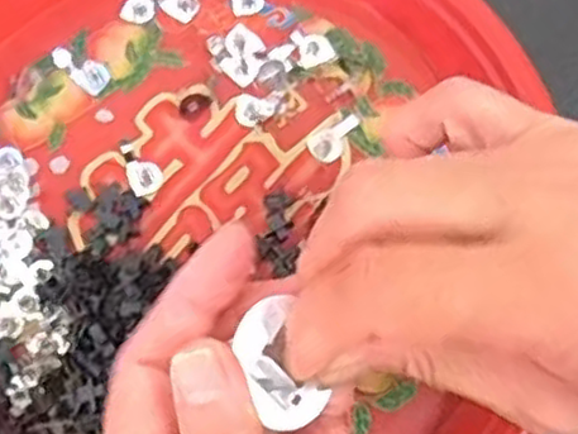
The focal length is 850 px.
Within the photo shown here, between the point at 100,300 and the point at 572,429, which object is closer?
the point at 572,429

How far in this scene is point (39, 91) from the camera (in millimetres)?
307

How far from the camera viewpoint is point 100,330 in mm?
282

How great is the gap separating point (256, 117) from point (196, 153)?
0.085 ft

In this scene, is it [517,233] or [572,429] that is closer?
[517,233]

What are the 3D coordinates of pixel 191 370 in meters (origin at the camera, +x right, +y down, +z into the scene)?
(-0.023, 0.036, 0.201)

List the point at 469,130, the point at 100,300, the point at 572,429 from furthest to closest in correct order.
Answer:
the point at 100,300, the point at 469,130, the point at 572,429

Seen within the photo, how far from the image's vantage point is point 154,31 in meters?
0.315

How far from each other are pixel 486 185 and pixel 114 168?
0.155 m

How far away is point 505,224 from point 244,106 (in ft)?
0.489

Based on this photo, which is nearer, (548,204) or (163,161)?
(548,204)

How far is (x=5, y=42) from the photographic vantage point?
309mm

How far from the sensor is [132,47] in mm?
312

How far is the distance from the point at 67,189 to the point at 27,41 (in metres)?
0.061

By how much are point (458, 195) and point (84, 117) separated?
0.165 meters

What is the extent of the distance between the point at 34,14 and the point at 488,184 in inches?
7.78

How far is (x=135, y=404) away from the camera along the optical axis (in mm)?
213

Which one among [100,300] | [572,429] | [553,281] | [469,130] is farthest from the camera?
[100,300]

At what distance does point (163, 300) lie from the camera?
0.722 feet

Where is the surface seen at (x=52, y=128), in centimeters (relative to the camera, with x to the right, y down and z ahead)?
(-8.6, -3.2, 30.5)

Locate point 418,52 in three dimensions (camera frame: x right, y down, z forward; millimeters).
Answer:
(48, -62, 320)

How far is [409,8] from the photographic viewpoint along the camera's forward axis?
0.312m

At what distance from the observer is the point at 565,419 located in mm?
199
